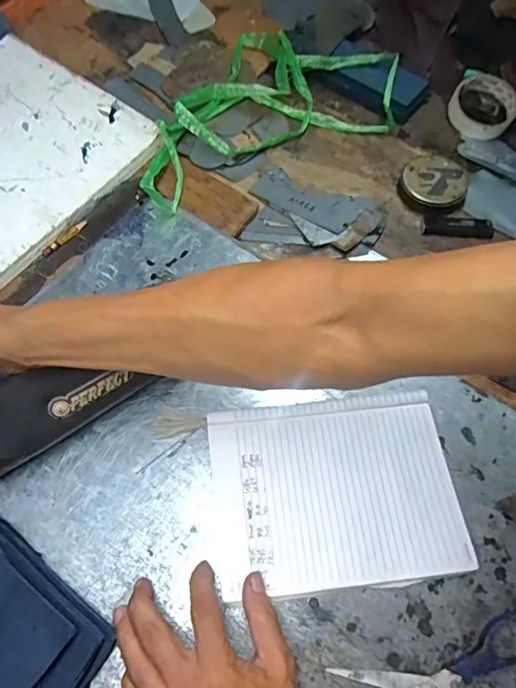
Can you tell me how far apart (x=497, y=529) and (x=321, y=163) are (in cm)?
45.0

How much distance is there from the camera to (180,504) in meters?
0.417

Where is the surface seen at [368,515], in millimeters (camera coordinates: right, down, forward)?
(90, 140, 410)

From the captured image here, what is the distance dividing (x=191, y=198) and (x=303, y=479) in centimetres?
33.4

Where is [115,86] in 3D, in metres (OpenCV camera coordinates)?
(-0.188, -0.340, 0.657)

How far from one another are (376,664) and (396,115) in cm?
62.1

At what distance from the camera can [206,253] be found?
1.727ft

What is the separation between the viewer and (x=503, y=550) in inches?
15.79

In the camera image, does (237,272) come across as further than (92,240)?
No

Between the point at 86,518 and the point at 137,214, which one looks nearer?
the point at 86,518

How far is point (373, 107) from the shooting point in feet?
2.248

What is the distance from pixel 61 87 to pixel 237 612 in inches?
23.42

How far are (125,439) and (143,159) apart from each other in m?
0.324

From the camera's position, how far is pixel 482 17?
0.690 metres

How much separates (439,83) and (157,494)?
0.679m

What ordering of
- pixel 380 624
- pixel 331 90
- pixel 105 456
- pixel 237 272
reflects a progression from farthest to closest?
pixel 331 90 → pixel 105 456 → pixel 380 624 → pixel 237 272

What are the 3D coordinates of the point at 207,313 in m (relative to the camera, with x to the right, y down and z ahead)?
(-0.031, -0.019, 0.310)

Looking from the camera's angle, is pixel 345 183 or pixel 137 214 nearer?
pixel 137 214

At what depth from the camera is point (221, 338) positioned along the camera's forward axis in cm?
31.1

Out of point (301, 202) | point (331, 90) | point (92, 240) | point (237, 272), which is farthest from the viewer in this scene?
point (331, 90)

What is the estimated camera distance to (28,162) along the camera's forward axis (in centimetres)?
54.7

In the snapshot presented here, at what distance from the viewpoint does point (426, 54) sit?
698mm

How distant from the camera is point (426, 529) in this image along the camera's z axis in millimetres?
402
